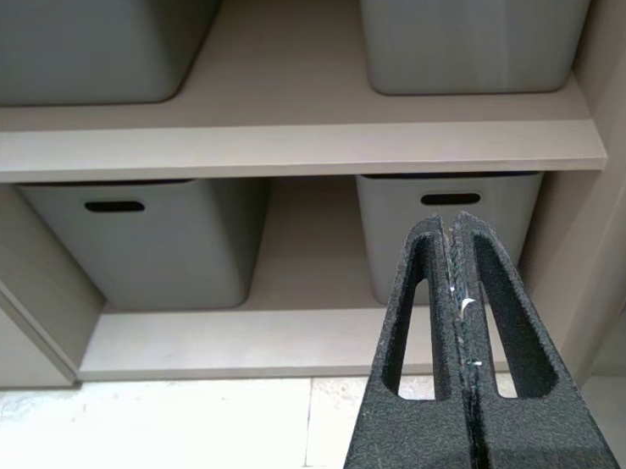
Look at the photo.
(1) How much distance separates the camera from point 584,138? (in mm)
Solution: 551 mm
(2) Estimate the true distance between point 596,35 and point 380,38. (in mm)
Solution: 225 mm
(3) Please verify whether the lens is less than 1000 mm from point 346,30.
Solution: yes
